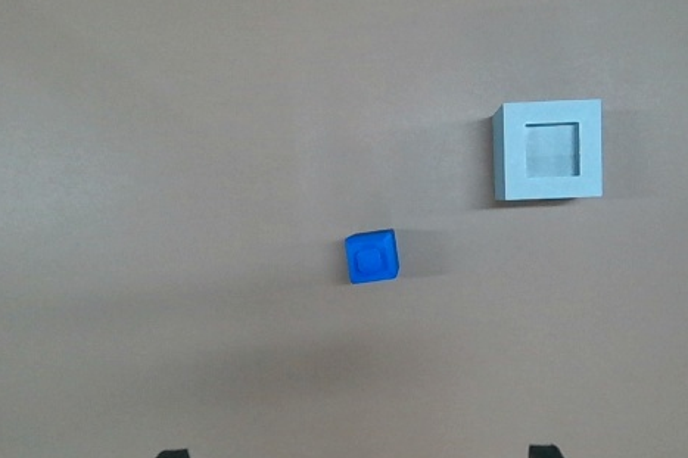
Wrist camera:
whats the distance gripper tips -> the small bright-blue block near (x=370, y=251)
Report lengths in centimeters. Roughly 39.5 centimeters
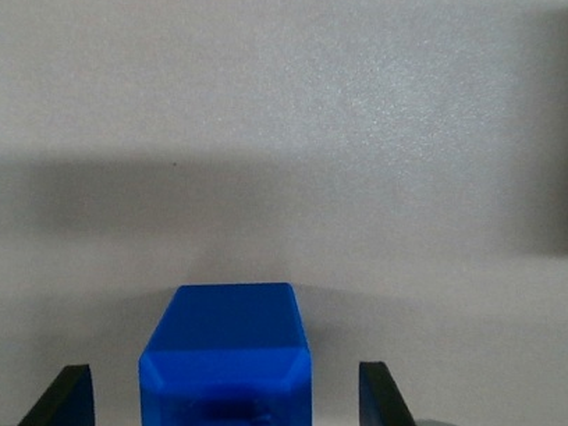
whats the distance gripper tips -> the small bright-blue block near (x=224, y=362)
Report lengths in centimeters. Roughly 1.5 centimeters
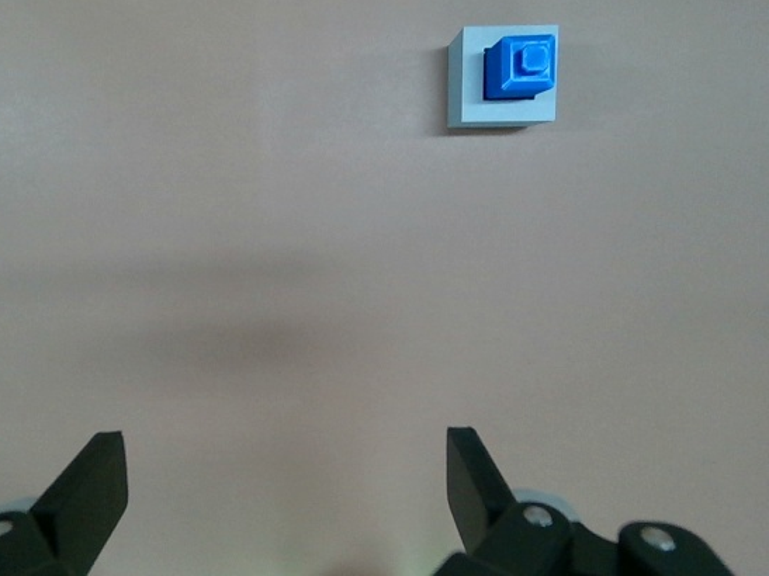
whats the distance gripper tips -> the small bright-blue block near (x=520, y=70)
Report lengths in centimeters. Roughly 40.9 centimeters
